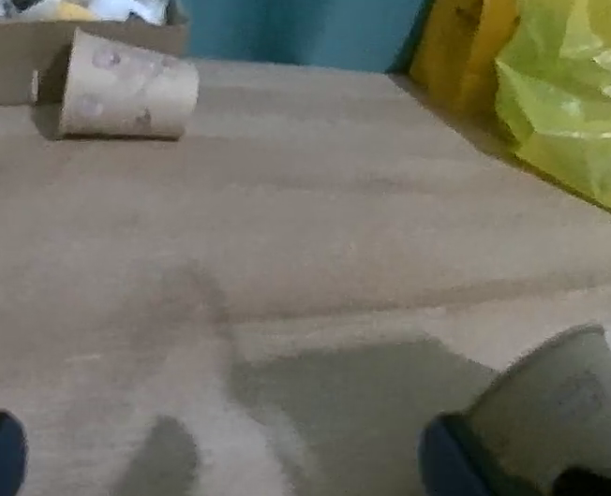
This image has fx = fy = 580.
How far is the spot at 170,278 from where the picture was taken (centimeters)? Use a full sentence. The distance from the camera to the spot at 170,278 is 26.4 cm.
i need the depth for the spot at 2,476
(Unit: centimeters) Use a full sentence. In camera coordinates, the spot at 2,476 has a depth of 8.9 cm.
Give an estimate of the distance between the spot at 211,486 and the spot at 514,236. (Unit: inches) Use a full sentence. From the spot at 211,486 to the spot at 514,236 it is 11.1 in.
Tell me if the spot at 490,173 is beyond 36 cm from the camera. yep
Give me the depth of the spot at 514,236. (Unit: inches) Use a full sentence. Seen from the camera, the spot at 514,236 lies at a depth of 15.1 in.
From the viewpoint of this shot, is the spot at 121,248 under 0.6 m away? yep
